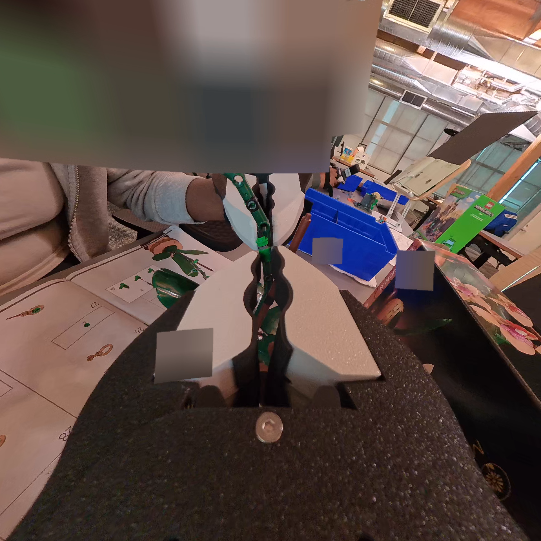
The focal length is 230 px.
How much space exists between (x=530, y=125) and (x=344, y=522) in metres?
7.284

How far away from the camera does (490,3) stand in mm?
3265

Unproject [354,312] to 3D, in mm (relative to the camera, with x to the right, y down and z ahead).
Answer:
(31, 16, 84)

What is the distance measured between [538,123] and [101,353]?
7337mm

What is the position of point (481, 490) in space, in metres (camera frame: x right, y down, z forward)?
(0.041, 0.043, 0.044)

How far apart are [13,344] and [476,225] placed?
3.697ft

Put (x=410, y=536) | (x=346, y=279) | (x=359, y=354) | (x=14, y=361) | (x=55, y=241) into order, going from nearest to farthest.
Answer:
(x=410, y=536)
(x=359, y=354)
(x=14, y=361)
(x=55, y=241)
(x=346, y=279)

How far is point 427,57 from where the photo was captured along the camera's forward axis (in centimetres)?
465.2

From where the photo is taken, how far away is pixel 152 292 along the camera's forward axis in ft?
1.015

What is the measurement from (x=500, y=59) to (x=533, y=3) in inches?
34.47

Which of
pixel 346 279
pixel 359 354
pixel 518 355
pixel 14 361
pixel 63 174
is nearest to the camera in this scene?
pixel 359 354

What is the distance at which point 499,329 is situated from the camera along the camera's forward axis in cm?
13.7

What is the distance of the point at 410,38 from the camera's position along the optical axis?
3.402 m

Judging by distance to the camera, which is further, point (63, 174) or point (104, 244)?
point (104, 244)

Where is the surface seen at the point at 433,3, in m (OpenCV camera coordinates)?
(2.158, -3.538, 3.005)

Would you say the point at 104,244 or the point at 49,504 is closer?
the point at 49,504

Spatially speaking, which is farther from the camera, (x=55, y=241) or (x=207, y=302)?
(x=55, y=241)

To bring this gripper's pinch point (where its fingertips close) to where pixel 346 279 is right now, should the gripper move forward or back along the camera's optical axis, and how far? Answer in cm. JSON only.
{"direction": "forward", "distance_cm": 39.8}

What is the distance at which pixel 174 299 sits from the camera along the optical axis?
0.456 feet

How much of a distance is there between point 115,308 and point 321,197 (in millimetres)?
592

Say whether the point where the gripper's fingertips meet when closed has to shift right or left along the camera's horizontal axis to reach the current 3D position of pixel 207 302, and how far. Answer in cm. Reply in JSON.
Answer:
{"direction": "left", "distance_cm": 2.3}

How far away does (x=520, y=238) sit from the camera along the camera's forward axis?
486.3 cm

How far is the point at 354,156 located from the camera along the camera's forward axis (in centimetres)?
373.9

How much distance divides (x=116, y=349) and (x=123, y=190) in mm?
271

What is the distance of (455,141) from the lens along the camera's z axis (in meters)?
1.061

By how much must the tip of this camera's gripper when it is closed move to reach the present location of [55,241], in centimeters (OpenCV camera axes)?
(-31.5, -3.2, 19.2)

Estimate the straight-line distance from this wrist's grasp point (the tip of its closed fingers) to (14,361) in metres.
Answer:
0.245
